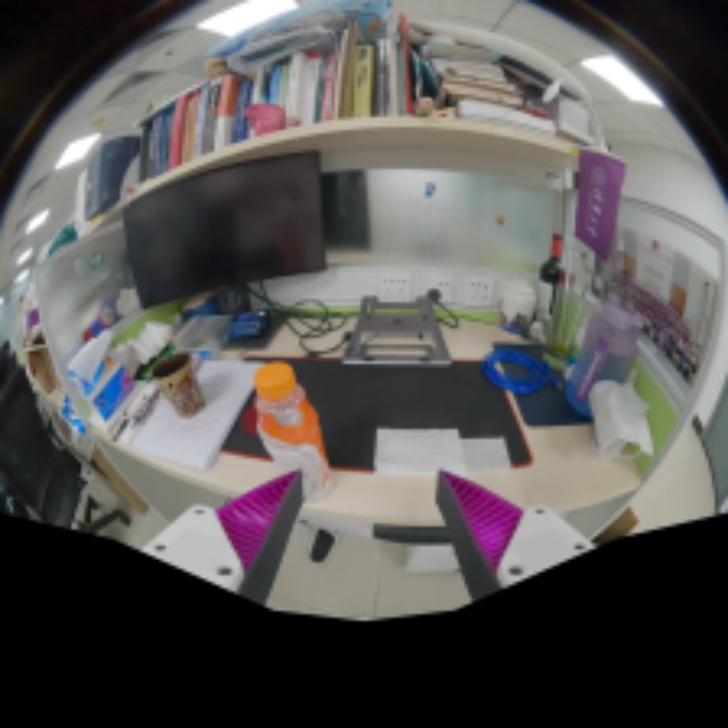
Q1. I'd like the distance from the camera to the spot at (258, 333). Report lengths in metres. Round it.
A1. 0.71 metres

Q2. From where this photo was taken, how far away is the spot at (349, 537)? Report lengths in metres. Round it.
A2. 1.17 metres

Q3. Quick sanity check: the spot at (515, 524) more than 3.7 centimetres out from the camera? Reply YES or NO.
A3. YES

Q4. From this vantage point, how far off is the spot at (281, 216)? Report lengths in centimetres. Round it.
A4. 60 centimetres

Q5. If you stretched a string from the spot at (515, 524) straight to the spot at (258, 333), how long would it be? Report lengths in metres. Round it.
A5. 0.72 metres

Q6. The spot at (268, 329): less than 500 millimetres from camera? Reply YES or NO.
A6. NO

